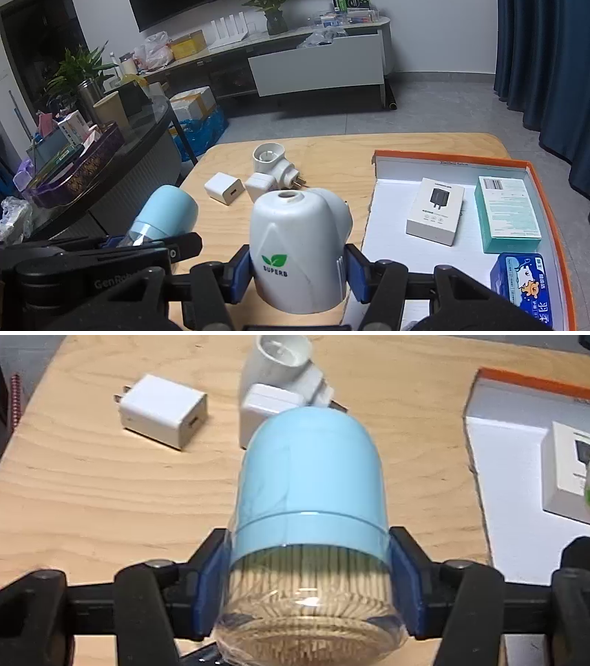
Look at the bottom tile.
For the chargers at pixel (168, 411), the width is 6 cm.
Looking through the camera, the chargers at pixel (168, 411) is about 33 cm away.
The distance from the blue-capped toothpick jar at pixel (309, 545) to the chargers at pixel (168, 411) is 23 cm.
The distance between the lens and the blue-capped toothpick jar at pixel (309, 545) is 12 cm.
